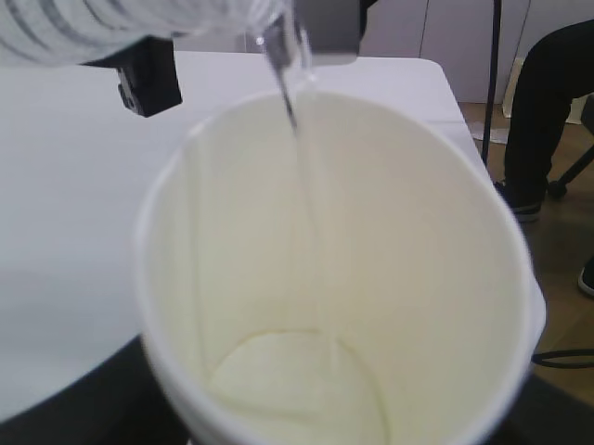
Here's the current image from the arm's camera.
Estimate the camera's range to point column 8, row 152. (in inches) approximately 15 in
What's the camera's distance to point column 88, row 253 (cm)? approximately 28 cm
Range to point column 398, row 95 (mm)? approximately 462 mm
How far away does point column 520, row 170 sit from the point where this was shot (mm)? approximately 1318 mm
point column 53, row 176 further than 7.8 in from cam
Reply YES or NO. YES
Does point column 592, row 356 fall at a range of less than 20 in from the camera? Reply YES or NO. NO
